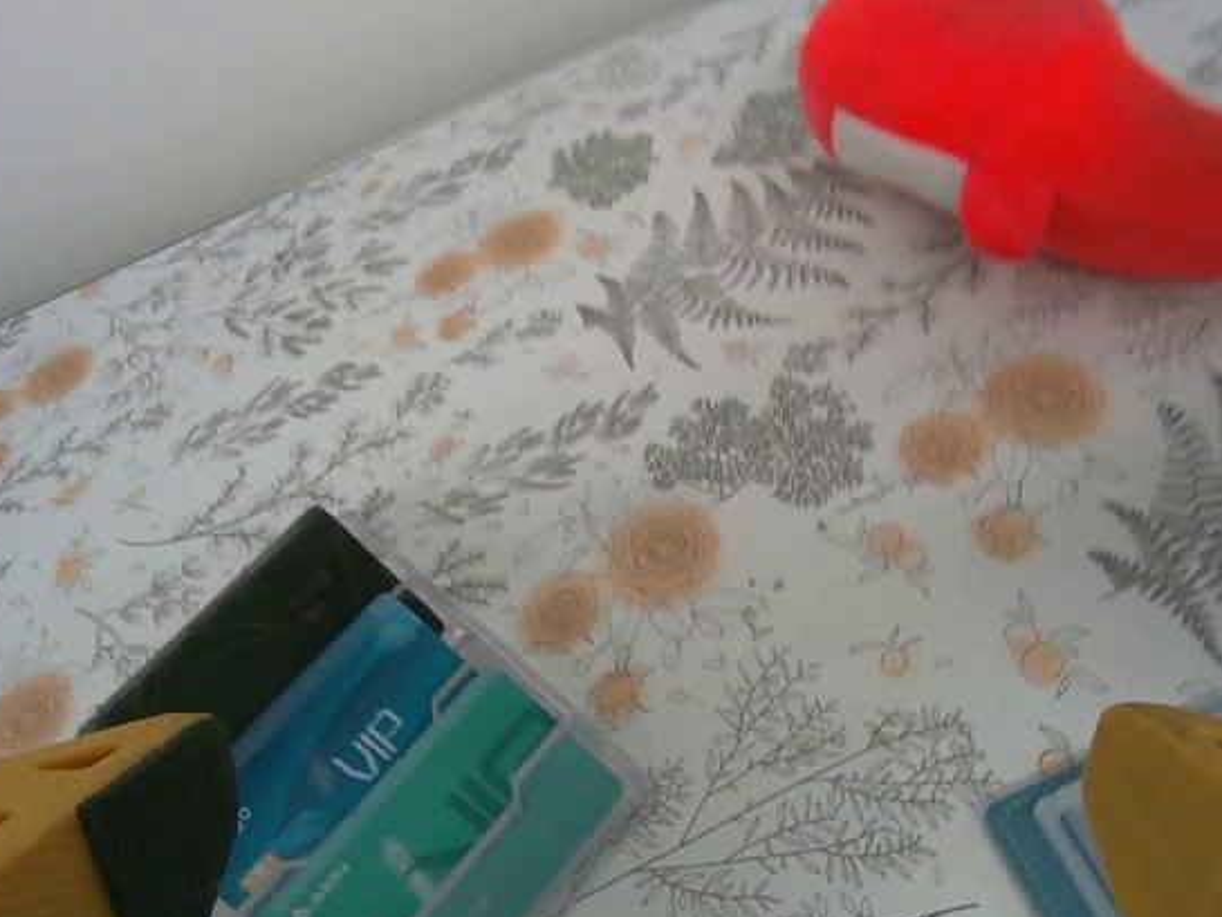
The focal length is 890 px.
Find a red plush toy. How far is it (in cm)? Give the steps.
Pixel: (1052, 90)
Endpoints: (1000, 259), (1135, 53)
Apparent size = √((1135 − 1000)² + (259 − 53)²) = 246 px
Real size ≈ 8.8 cm
Depth = focal length × real size ÷ apparent size = 890 × 8.8 ÷ 246 = 31.8 cm
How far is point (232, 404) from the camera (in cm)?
42.2
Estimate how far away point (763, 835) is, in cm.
25.7
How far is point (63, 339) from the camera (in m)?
0.488
